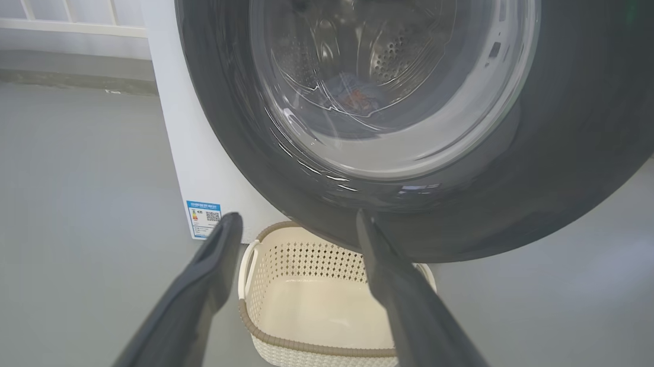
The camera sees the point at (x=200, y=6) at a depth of 12 inches.
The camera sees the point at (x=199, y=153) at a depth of 18 inches.
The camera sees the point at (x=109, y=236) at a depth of 23 inches.
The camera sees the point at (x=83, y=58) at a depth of 41 inches.
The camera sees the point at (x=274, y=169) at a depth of 17 inches.
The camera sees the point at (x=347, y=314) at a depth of 21 inches.
